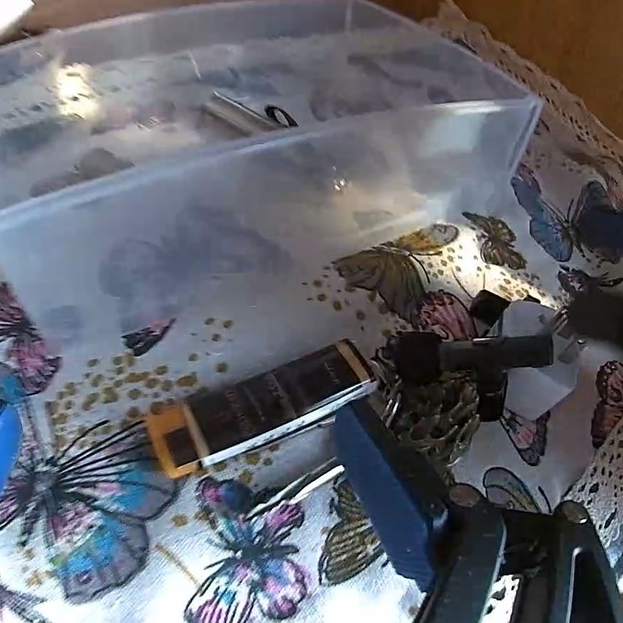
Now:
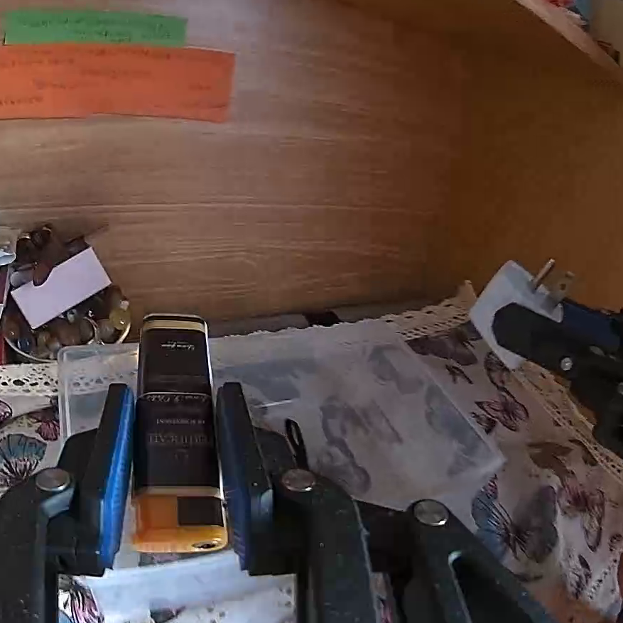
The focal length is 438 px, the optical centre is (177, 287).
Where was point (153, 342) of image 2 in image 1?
moved
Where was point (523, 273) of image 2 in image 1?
moved
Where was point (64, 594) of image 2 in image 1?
[6, 340]
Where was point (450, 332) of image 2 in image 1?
hidden
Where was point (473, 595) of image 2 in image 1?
on the gripper
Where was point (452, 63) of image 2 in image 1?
out of view
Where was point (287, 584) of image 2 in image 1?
[311, 273]
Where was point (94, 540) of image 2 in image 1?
on the gripper
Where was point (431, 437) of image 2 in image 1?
hidden
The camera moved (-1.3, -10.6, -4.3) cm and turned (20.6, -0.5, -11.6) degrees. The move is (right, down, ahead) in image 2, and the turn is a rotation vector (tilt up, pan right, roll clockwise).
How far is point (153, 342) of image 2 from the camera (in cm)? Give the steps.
In image 1: it moved, so can't triangulate
Depth by eye ≈ 12.9 cm
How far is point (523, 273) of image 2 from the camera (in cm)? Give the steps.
In image 1: it moved, so can't triangulate
Depth by eye ≈ 14.6 cm
